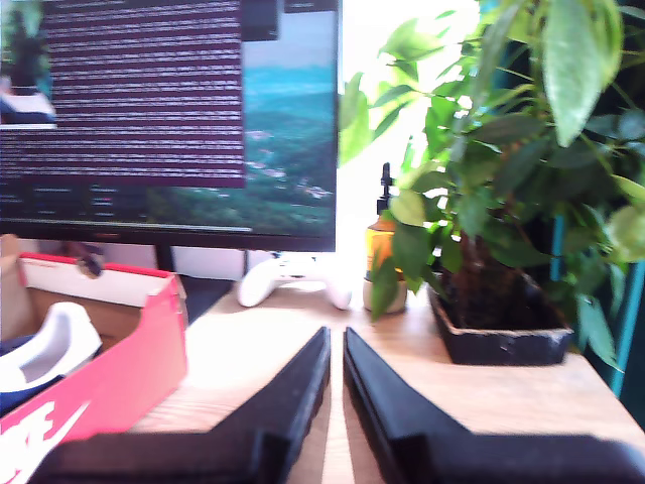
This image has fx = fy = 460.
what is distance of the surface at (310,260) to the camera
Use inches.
24.6in

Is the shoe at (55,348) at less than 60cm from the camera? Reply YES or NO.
YES

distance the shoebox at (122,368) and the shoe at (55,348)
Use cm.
6.6cm

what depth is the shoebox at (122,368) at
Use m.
0.371m

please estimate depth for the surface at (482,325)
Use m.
0.521m

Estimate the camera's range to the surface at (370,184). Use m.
0.574m

